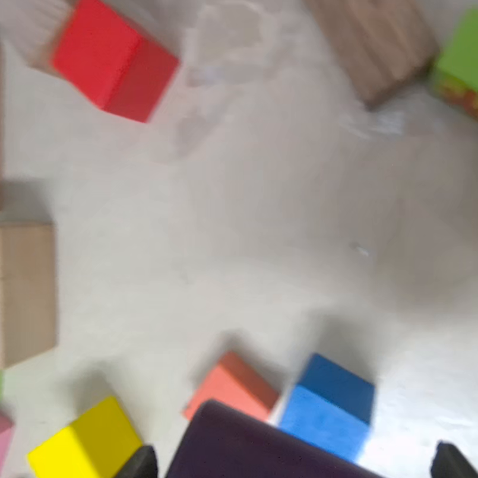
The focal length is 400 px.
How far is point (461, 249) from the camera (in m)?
0.154
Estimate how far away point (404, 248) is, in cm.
15.9
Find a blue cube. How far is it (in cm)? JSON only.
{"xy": [326, 413], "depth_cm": 14.0}
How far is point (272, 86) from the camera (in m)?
0.165
